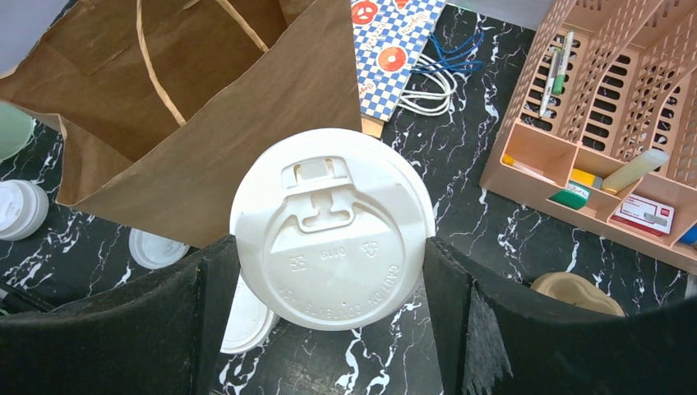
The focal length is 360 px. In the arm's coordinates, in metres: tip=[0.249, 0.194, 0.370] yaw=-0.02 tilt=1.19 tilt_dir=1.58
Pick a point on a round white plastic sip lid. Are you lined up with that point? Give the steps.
Round white plastic sip lid: at (332, 224)
Spot straight below the gripper: (330, 243)
Error right in the picture: about 0.002 m
Error up in the picture: about 0.005 m
Picture right, in the arm's axes = (cos(yaw), sin(yaw)) = (cos(-0.02), sin(-0.02)) = (1.000, -0.020)
Picture up, in the arm's axes = (-sin(yaw), cos(yaw)) = (0.020, 1.000)
Move = error right * picture right + error up * picture up = 0.002 * (1.000, -0.020) + 0.005 * (0.020, 1.000) = (0.002, 0.005) m
Target = tip + move = (0.249, 0.194) + (0.002, 0.005) = (0.251, 0.199) m
Distance to move = sqrt(0.002^2 + 0.005^2) = 0.005 m
Lined up (within 0.02 m)? 0.005 < 0.02, so yes
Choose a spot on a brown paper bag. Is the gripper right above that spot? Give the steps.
Brown paper bag: at (105, 110)
Spot straight below the gripper: (330, 243)
Error right in the picture: about -0.213 m
Error up in the picture: about 0.146 m
Picture right, in the arm's axes = (cos(yaw), sin(yaw)) = (cos(-0.02), sin(-0.02)) = (1.000, -0.020)
Picture up, in the arm's axes = (-sin(yaw), cos(yaw)) = (0.020, 1.000)
Move = error right * picture right + error up * picture up = -0.213 * (1.000, -0.020) + 0.146 * (0.020, 1.000) = (-0.210, 0.150) m
Target = tip + move = (0.249, 0.194) + (-0.210, 0.150) = (0.039, 0.344) m
Distance to move = sqrt((-0.210)^2 + 0.150^2) = 0.258 m
Lined up (within 0.02 m)? 0.258 >= 0.02, so no
